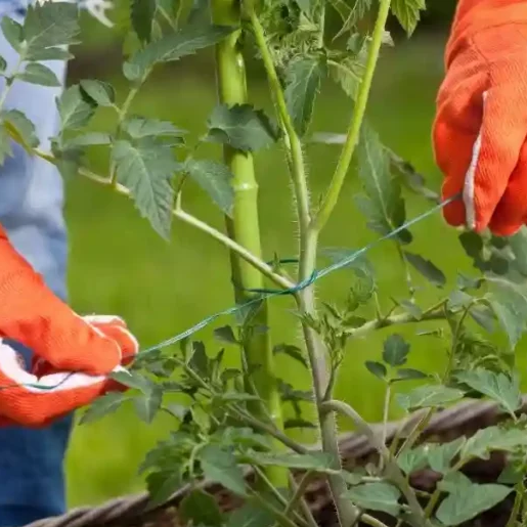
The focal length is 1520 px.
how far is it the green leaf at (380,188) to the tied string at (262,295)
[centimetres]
8.2cm
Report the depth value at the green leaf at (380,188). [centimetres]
78.0cm
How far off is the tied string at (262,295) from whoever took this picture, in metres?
0.768m
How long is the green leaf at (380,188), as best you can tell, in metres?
0.062m
